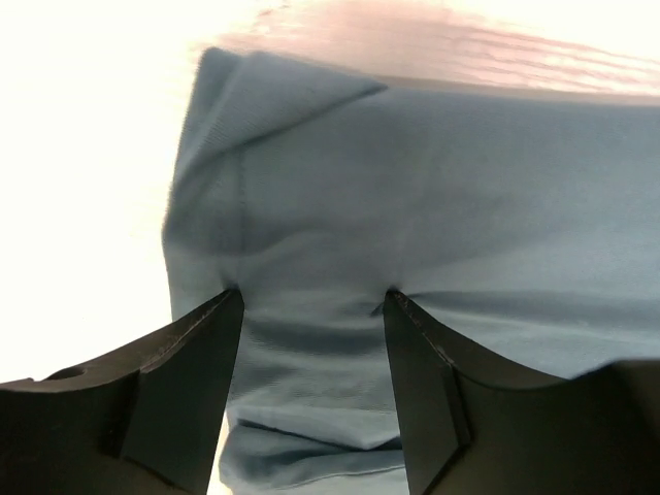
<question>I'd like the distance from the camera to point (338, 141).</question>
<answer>Looks like 120 millimetres.</answer>
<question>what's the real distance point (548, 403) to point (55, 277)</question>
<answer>They're about 164 millimetres apart.</answer>
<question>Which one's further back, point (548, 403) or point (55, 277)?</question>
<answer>It's point (55, 277).</answer>
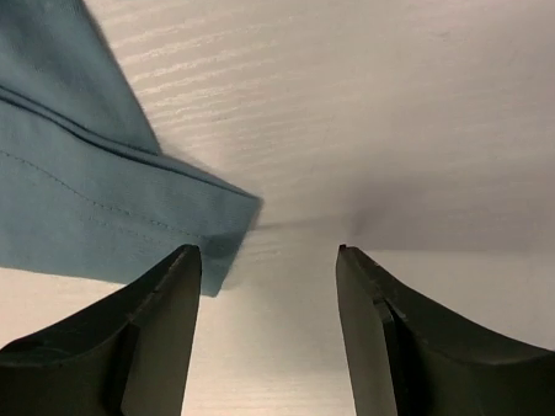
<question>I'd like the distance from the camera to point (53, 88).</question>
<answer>Looks like 145 millimetres.</answer>
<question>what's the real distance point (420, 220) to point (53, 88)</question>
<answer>They're about 120 millimetres apart.</answer>
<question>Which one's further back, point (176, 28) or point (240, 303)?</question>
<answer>It's point (240, 303).</answer>
